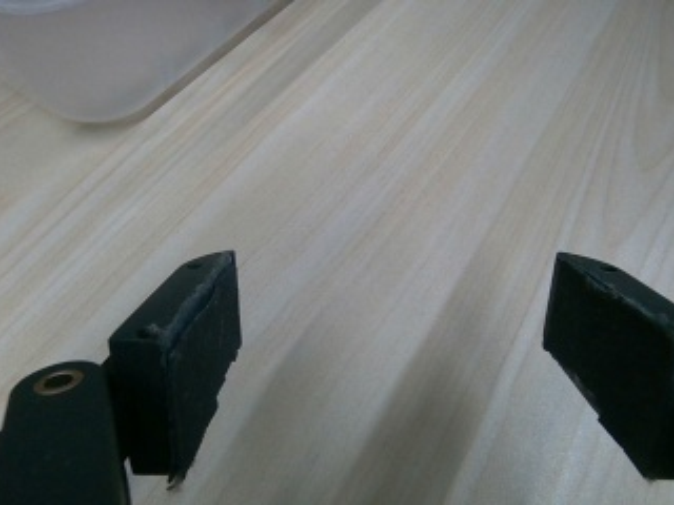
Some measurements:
If you measured straight from the spot at x=367, y=87 to the spot at x=102, y=32 with a ruler, what would you get? Answer in m.
Answer:
0.091 m
Which would the camera see as farther away: the spot at x=658, y=74 or the spot at x=64, y=390?
Answer:
the spot at x=658, y=74
Judging from the image, how far is the spot at x=658, y=74 from the spot at x=91, y=135? Answer in m.
Answer:
0.224 m
Relative to the camera, is the spot at x=367, y=87 nearer than the spot at x=102, y=32? Yes or no?
Answer:
no
Would you say the spot at x=217, y=293 is behind the spot at x=91, y=135, depth-wise, from the camera's view? Yes or no?
Answer:
no
What distance separates the spot at x=293, y=154 from the camera? Answer in m.
Answer:
0.160 m
